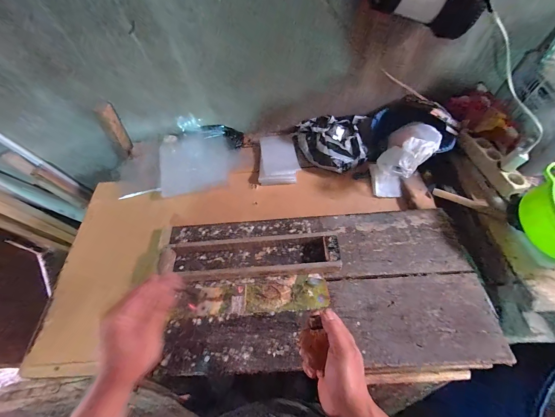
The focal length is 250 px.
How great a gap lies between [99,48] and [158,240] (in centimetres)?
54.7

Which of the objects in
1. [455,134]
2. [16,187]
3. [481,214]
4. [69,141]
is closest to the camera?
[481,214]

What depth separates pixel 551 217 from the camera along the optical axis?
52.4 centimetres

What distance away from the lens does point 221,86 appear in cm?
79.0

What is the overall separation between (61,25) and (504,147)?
1.21 metres

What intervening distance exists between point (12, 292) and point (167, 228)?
55.26 inches

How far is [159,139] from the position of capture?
2.951 ft

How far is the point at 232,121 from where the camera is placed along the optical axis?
0.89 metres

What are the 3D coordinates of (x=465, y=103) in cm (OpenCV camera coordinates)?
(55.5, -31.1, 73.7)

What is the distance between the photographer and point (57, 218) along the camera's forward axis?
1400 millimetres

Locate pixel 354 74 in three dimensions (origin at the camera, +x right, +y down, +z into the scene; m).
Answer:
(0.233, -0.403, 0.753)

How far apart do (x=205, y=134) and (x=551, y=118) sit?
996 millimetres

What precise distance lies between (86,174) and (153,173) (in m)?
0.58

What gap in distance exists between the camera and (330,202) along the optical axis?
2.437ft

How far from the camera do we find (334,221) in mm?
661

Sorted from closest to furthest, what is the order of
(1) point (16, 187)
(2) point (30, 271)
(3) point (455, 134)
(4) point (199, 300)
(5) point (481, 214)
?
(4) point (199, 300) < (5) point (481, 214) < (3) point (455, 134) < (1) point (16, 187) < (2) point (30, 271)

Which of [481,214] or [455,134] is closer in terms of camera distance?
[481,214]

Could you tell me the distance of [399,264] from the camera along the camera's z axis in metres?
0.59

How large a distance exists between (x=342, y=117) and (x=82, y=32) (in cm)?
78.1

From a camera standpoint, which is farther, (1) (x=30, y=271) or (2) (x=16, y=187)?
(1) (x=30, y=271)

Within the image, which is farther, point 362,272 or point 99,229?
point 99,229

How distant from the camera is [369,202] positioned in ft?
2.42

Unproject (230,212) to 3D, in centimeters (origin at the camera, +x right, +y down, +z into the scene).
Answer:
(-13.7, 1.3, 72.8)
